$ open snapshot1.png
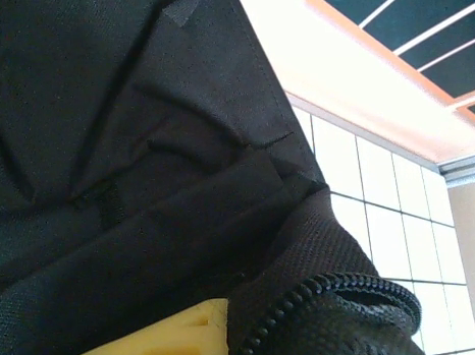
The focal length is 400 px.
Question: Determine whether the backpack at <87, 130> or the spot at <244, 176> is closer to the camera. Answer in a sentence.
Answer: In the depth comparison of the backpack at <87, 130> and the spot at <244, 176>, the closer one is the backpack at <87, 130>.

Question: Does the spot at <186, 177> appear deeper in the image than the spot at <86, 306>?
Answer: Yes

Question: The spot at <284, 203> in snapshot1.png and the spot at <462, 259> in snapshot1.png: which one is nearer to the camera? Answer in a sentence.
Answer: For the spot at <284, 203> in snapshot1.png versus the spot at <462, 259> in snapshot1.png, closer to the camera is the spot at <284, 203> in snapshot1.png.

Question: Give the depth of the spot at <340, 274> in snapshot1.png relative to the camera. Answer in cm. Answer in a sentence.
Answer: The z-distance from the camera to the spot at <340, 274> in snapshot1.png is 7.5 centimetres.

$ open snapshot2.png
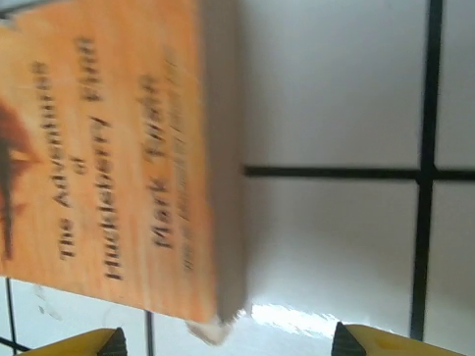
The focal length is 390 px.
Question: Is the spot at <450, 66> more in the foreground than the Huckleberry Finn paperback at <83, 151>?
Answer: Yes

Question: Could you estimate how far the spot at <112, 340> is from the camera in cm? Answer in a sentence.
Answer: Along the camera's viewing axis, the spot at <112, 340> is 8.1 centimetres out.

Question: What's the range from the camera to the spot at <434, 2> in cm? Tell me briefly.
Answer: The spot at <434, 2> sits 10.4 centimetres from the camera.

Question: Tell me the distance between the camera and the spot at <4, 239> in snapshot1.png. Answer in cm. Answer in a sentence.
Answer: In camera coordinates, the spot at <4, 239> in snapshot1.png has a depth of 16.0 centimetres.

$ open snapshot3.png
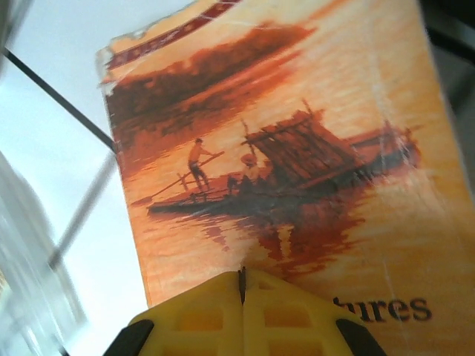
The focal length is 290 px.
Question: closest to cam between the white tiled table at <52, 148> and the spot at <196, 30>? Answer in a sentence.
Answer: Checking the white tiled table at <52, 148> against the spot at <196, 30>, the one with less depth is the spot at <196, 30>.

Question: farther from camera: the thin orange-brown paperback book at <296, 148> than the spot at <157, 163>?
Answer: No

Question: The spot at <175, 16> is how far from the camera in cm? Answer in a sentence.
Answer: The camera is separated from the spot at <175, 16> by 12.2 centimetres.

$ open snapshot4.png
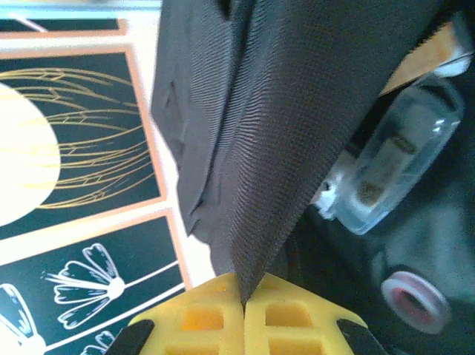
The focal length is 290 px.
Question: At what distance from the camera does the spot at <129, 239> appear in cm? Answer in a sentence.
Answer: The spot at <129, 239> has a depth from the camera of 60.4 centimetres.

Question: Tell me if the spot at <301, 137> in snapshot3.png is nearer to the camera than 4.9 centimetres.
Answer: No

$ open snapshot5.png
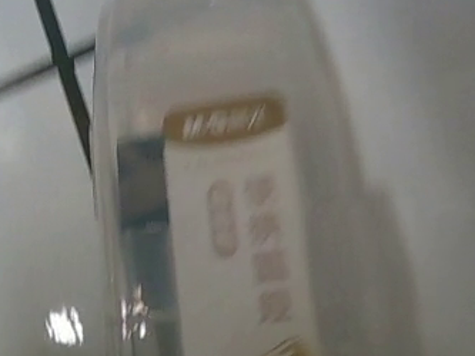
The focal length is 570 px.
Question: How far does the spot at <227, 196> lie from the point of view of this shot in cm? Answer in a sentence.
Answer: The estimated depth of the spot at <227, 196> from the camera is 10.1 centimetres.

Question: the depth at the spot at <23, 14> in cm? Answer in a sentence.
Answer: The spot at <23, 14> lies at roughly 13.4 centimetres from the camera.

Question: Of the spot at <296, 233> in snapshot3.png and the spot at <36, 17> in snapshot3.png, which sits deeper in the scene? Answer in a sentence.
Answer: When the spot at <296, 233> in snapshot3.png and the spot at <36, 17> in snapshot3.png are compared by camera distance, the farther is the spot at <36, 17> in snapshot3.png.

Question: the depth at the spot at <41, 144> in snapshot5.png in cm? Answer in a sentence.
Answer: The range from the camera to the spot at <41, 144> in snapshot5.png is 12.4 centimetres.

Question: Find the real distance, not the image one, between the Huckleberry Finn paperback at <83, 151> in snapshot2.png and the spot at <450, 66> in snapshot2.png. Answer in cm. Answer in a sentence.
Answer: From the Huckleberry Finn paperback at <83, 151> in snapshot2.png to the spot at <450, 66> in snapshot2.png it is 11.4 centimetres.

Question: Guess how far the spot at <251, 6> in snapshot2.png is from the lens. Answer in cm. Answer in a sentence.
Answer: The spot at <251, 6> in snapshot2.png appears at a camera distance of 12.7 centimetres.

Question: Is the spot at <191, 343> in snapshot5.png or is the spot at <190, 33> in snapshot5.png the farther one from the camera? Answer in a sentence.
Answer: Between the spot at <191, 343> in snapshot5.png and the spot at <190, 33> in snapshot5.png, the object deeper in the scene is the spot at <190, 33> in snapshot5.png.

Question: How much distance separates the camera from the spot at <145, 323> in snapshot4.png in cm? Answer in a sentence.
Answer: Looking through the camera, the spot at <145, 323> in snapshot4.png is about 6.2 centimetres away.

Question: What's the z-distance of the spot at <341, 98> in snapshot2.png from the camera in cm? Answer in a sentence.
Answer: The spot at <341, 98> in snapshot2.png lies at roughly 11.6 centimetres from the camera.

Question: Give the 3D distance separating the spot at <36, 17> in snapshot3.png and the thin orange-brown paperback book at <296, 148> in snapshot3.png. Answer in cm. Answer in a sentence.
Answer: The estimated distance from the thin orange-brown paperback book at <296, 148> in snapshot3.png to the spot at <36, 17> in snapshot3.png is 15.5 centimetres.

